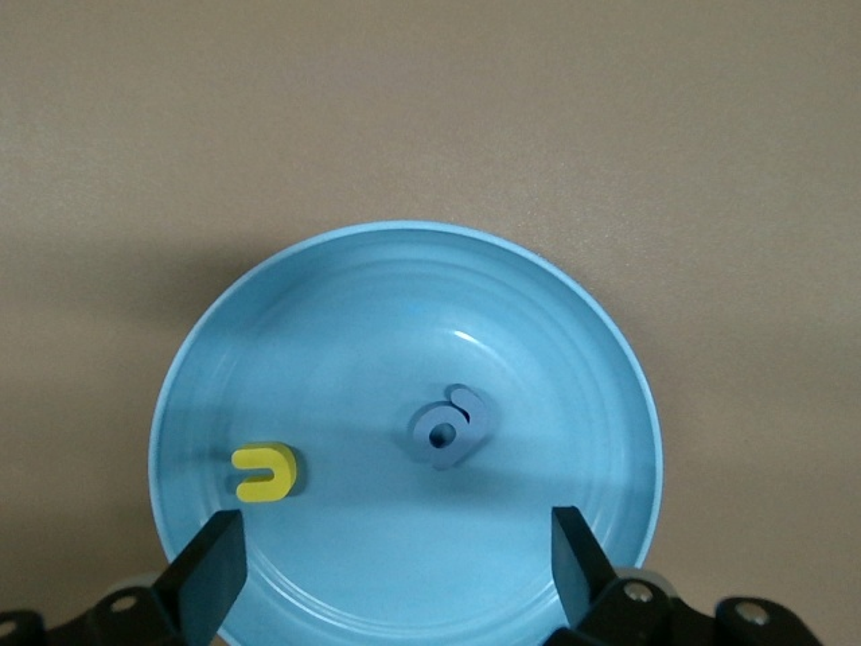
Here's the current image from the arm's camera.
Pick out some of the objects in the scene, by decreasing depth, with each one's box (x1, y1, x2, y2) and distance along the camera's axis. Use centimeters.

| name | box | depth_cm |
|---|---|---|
| blue number 6 | [413, 385, 488, 470] | 21.6 |
| light blue plate | [149, 222, 662, 646] | 21.1 |

